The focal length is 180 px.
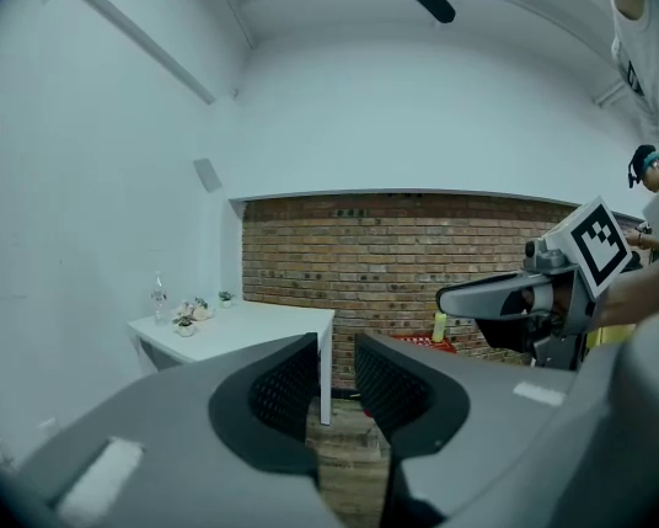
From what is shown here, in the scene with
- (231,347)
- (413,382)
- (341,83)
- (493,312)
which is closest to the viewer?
(413,382)

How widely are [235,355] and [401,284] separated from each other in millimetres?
1115

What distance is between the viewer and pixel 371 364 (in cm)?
9.6

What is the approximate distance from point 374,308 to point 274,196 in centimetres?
93.5

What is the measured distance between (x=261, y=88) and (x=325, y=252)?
1.357m

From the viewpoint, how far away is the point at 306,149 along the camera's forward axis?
3.203 feet

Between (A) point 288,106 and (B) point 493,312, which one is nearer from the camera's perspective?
(B) point 493,312

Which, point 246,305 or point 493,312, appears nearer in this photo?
point 493,312

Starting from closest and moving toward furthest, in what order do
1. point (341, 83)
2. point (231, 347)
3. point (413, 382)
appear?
point (413, 382), point (231, 347), point (341, 83)

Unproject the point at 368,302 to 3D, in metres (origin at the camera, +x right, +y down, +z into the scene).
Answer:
(0.239, 0.239, 1.131)

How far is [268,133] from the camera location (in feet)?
3.342

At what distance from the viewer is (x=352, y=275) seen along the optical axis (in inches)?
44.83

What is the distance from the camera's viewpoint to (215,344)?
56.3 centimetres

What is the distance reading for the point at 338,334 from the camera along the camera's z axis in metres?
1.181

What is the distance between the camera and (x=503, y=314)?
123mm

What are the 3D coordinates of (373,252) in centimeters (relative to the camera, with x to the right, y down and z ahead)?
(26.5, -6.6, 110.5)

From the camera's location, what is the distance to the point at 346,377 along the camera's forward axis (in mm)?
1196

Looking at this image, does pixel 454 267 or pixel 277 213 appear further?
pixel 277 213

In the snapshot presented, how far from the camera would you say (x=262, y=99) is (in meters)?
1.011

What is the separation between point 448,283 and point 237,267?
139.8cm

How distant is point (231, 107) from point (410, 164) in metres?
1.323

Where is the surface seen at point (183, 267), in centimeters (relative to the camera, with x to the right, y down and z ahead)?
(-85.9, 3.6, 94.2)

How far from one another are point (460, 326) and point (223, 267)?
157.7cm
